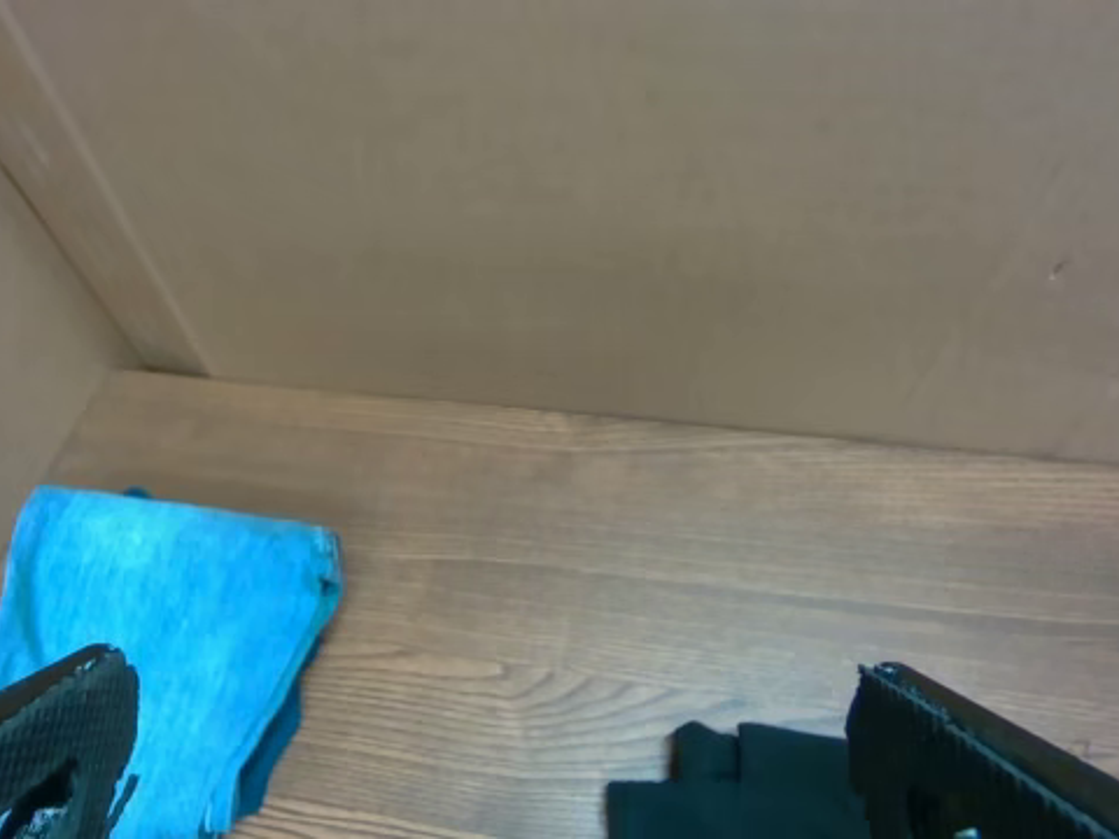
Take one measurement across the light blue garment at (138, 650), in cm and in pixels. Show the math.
Actual span ≈ 21.6 cm
Edge pixels: (3, 596), (278, 706)
Span in the image = √((278 − 3)² + (706 − 596)²) = 296 px
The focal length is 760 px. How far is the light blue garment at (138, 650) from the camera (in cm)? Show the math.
Depth = focal length × actual span ÷ span in the image = 760 × 21.6 ÷ 296 = 55.5 cm
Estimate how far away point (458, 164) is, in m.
0.526
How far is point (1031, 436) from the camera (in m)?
0.665
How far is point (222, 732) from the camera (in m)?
0.507
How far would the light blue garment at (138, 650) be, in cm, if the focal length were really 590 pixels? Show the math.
Depth = focal length × actual span ÷ span in the image = 590 × 21.6 ÷ 296 = 43.1 cm
